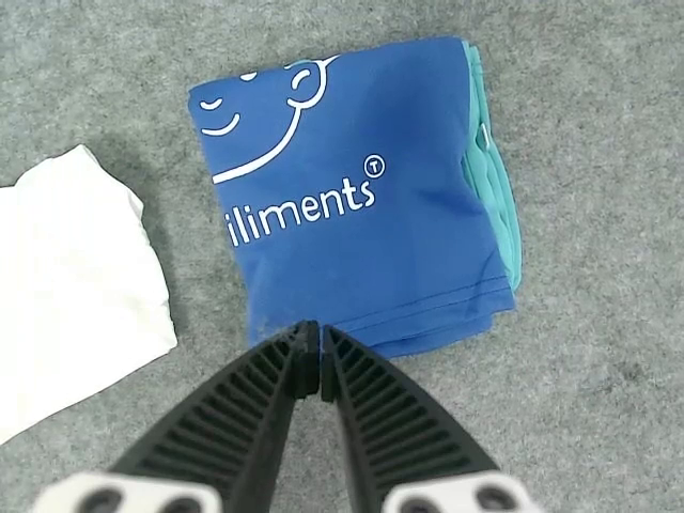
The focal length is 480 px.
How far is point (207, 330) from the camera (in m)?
0.291
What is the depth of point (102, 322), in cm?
28.6
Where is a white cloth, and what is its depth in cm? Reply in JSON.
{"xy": [83, 294], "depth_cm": 28.5}
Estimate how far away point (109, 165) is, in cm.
29.0
